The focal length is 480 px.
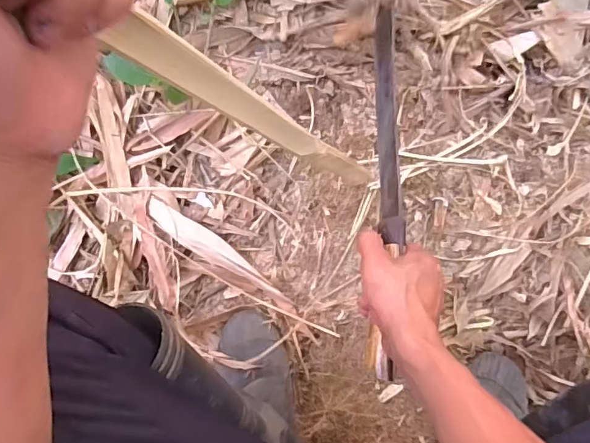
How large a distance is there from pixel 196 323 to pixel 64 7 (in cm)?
52.9

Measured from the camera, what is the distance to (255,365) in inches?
23.92

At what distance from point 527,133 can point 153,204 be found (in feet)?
1.73

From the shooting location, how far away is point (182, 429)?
0.35m

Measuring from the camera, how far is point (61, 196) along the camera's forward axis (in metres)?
0.67

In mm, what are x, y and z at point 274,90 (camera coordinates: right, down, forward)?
(-29, -186, 683)

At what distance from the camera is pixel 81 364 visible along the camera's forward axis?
0.30 metres

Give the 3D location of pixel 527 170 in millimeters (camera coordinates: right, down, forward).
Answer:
(317, -70, 674)

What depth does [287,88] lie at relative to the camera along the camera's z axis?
0.69 m

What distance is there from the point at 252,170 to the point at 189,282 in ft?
0.59

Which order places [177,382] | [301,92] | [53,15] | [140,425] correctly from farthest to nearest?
[301,92], [177,382], [140,425], [53,15]

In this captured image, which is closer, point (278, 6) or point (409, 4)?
point (409, 4)

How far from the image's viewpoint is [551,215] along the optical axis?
63.6 cm

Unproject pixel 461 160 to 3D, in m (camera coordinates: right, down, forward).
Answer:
(0.225, -0.084, 0.665)

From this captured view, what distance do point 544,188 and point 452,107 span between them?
0.16 m

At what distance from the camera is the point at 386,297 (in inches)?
16.58

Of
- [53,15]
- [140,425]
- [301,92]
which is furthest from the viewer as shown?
[301,92]

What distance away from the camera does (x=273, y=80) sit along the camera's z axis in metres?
0.69

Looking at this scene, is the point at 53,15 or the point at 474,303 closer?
the point at 53,15

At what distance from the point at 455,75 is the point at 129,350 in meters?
0.55

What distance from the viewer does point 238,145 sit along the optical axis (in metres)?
0.67

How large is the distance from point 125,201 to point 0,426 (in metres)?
0.48

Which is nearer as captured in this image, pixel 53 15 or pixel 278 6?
pixel 53 15
